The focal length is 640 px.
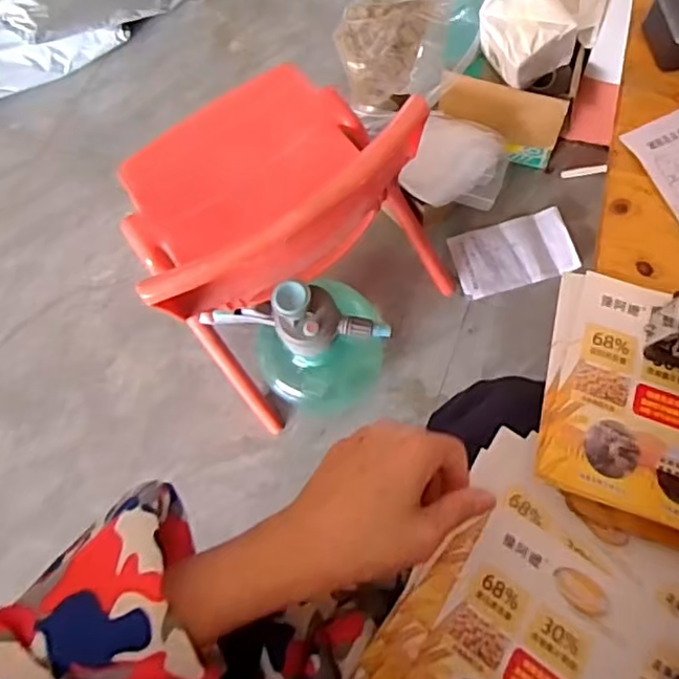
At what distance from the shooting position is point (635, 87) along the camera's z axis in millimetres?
469

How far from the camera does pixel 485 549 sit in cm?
45.8

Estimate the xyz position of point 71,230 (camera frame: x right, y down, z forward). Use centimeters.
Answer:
(-40.6, -18.3, 100.0)

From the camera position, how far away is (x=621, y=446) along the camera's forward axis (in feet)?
1.387

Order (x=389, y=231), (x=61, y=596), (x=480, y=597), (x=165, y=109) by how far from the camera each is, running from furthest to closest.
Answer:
(x=165, y=109), (x=389, y=231), (x=480, y=597), (x=61, y=596)

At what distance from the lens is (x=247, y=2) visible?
1.079m

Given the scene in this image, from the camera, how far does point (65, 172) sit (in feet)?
3.489

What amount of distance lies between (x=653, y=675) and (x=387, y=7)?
916 millimetres

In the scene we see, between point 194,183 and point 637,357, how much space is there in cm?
54.5

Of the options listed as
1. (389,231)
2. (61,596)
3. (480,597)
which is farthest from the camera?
(389,231)

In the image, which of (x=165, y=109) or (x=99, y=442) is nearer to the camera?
(x=99, y=442)

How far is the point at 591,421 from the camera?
0.427 meters

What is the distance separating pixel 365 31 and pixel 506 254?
416 millimetres

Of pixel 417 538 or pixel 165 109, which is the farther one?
pixel 165 109

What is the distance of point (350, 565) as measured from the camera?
363mm

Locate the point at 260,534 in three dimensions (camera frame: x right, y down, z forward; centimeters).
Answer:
(-3.9, 9.2, 37.5)

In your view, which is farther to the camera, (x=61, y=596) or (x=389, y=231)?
(x=389, y=231)

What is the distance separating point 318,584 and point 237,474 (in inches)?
23.94

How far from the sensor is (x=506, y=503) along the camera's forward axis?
461 mm

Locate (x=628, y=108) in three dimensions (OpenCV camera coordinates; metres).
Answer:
(0.230, -0.185, 0.466)

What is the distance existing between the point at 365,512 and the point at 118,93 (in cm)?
95.8

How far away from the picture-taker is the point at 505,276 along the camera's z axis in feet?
3.134

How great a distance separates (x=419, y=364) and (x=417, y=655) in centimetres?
52.9
